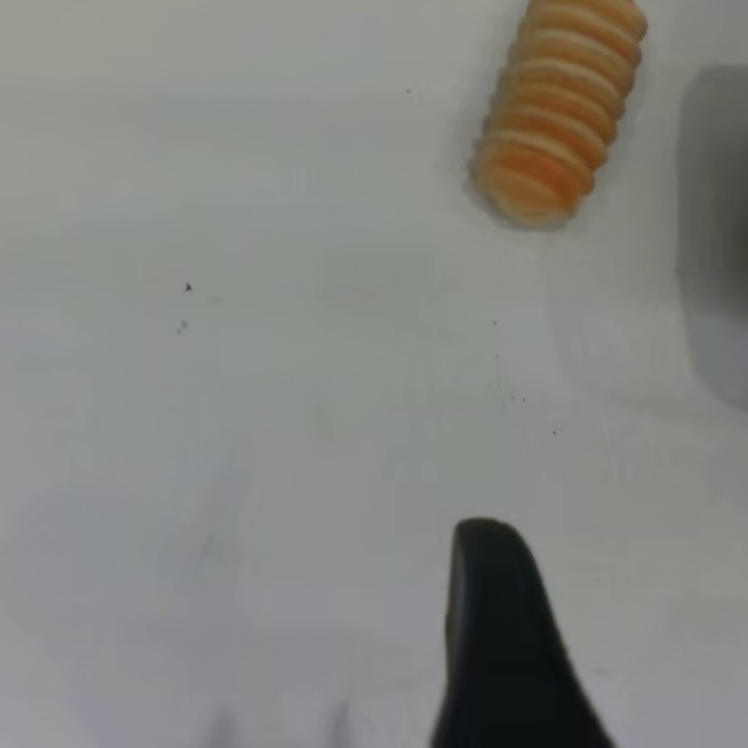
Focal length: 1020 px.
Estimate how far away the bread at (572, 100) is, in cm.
51.0
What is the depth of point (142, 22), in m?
0.58
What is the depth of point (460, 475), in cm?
48.2
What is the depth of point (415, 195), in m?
0.54
